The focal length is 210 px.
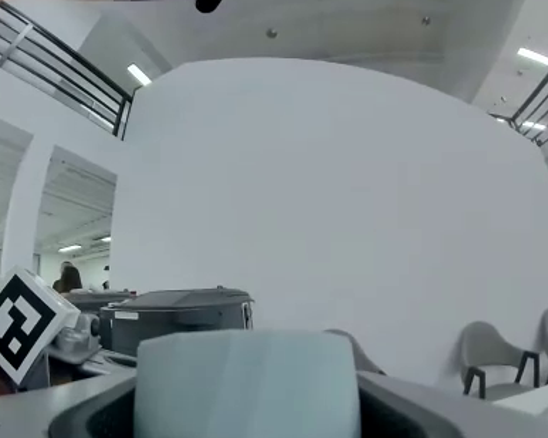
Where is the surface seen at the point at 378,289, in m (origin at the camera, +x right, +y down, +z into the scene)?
(0.624, 0.387, 1.170)

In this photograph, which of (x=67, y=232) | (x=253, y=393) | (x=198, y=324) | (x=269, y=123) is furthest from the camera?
(x=67, y=232)

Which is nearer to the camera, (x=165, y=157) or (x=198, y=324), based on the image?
(x=198, y=324)

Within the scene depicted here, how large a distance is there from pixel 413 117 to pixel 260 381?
6.245 ft

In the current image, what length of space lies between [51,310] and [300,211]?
1.351 m

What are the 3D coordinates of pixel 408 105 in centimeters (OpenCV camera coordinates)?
(99.8, -87.3, 147.8)

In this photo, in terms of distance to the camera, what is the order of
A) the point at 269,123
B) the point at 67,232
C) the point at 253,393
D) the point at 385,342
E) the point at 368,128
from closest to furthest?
the point at 253,393
the point at 385,342
the point at 368,128
the point at 269,123
the point at 67,232

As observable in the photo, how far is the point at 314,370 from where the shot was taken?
0.208ft

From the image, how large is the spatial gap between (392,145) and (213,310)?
150.0cm

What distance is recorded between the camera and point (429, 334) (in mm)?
1021

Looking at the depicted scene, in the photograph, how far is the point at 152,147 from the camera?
1.912m

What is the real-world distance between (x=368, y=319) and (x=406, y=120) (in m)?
1.388

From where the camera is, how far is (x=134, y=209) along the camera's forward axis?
5.728 ft

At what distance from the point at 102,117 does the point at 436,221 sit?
10.503 feet

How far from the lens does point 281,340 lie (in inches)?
2.60

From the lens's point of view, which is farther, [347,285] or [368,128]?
[368,128]

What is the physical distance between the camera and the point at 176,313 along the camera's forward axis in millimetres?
579

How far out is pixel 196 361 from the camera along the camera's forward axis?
0.195 feet

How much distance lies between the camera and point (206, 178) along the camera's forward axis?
5.356ft

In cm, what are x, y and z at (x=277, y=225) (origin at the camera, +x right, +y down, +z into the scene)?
(2.4, 4.0, 140.1)

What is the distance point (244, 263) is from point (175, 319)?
2.643 feet

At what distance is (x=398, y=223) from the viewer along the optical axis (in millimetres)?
1258
